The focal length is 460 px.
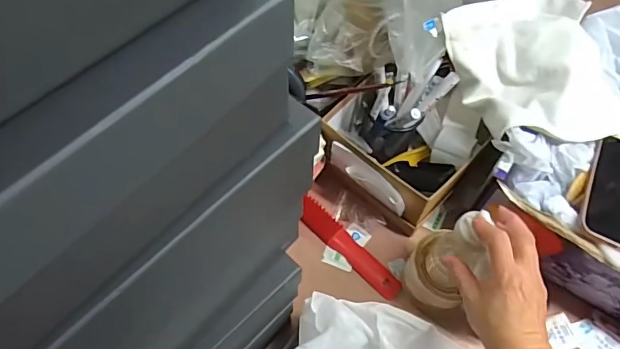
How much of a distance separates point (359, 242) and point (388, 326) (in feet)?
0.535

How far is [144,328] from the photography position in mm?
300

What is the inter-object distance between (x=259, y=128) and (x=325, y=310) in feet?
0.984

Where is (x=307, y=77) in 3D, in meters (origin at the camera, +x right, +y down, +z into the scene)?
(-0.004, -0.142, 0.675)

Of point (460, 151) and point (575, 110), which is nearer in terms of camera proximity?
point (575, 110)

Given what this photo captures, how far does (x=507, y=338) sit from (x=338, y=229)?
0.944 ft

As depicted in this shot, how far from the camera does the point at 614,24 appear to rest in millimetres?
601

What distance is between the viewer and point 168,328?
1.073ft

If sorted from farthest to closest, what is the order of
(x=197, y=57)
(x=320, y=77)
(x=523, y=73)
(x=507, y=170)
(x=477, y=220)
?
1. (x=320, y=77)
2. (x=523, y=73)
3. (x=507, y=170)
4. (x=477, y=220)
5. (x=197, y=57)

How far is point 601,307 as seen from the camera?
60.3cm

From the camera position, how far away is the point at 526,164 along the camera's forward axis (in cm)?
53.8

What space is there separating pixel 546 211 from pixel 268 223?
1.175 feet

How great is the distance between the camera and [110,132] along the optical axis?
0.560 ft

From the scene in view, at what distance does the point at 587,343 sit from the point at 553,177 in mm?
224

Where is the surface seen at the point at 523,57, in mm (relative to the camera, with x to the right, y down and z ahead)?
(279, -153, 599)

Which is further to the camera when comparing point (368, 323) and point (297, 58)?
point (297, 58)

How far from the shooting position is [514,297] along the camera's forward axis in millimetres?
418

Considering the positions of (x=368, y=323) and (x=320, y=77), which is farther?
(x=320, y=77)

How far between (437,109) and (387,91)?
96 mm

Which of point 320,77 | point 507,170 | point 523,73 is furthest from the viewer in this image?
point 320,77

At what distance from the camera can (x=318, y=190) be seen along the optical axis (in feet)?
2.260

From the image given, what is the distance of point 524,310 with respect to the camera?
1.371 ft

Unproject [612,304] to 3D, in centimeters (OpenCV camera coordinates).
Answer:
(38.1, 16.5, 57.8)
